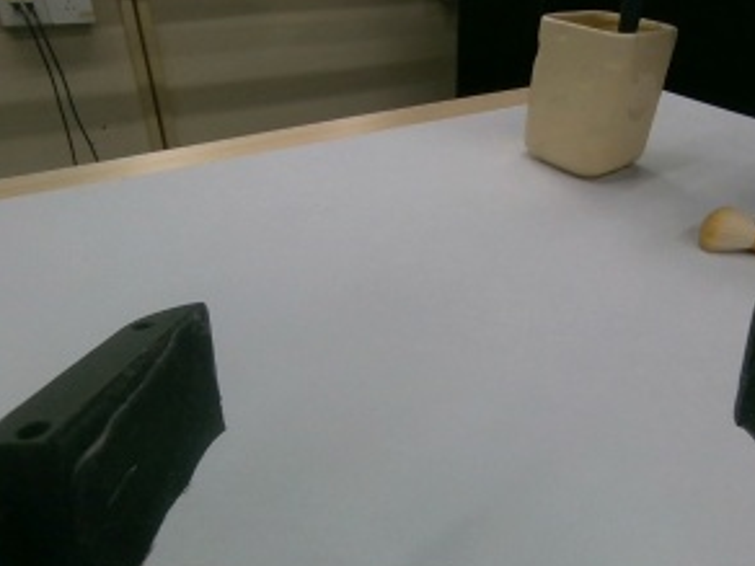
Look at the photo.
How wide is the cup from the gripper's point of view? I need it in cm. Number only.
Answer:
9.4
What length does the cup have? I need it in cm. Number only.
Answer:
13.4
